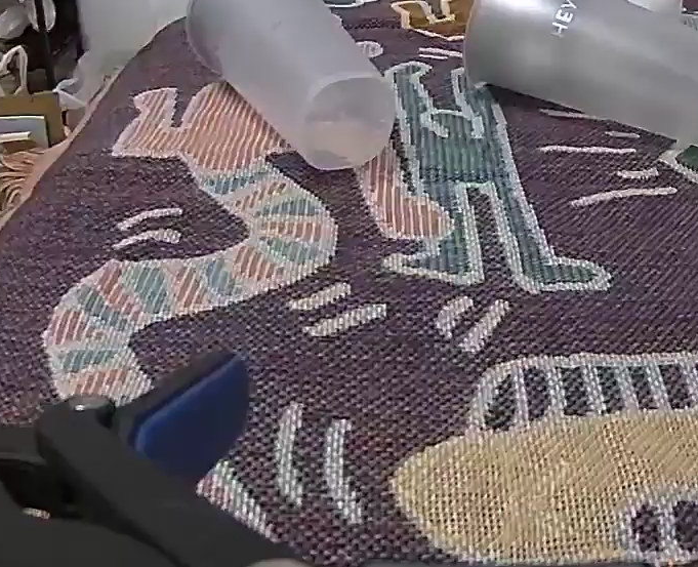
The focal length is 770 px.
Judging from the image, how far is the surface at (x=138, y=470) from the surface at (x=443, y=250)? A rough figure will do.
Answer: 0.26 m.
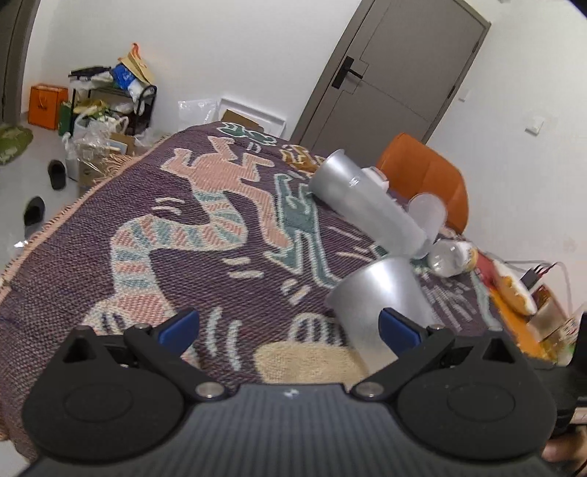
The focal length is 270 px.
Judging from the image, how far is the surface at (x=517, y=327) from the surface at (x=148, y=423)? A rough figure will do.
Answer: 0.71 m.
